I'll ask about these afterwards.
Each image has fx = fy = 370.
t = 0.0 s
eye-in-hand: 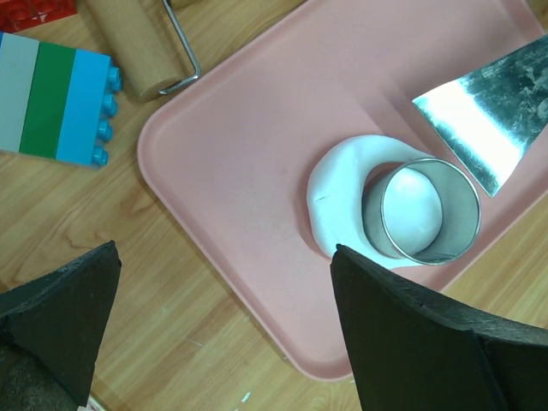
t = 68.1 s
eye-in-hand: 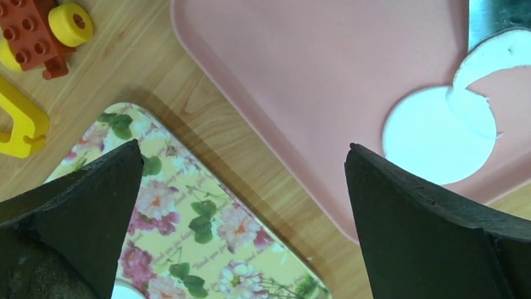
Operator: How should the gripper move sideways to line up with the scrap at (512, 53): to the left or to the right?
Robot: Right
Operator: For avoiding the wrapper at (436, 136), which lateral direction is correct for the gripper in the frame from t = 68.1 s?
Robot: Left
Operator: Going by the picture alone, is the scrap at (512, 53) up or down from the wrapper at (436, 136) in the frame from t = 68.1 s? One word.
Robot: Up
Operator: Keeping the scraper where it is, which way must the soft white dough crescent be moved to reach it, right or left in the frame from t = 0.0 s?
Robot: Right
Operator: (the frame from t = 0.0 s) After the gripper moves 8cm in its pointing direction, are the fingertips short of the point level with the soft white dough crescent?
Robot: Yes
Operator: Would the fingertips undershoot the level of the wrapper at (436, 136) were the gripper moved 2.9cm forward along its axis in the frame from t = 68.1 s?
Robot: Yes
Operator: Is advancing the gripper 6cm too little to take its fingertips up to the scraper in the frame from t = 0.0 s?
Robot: Yes
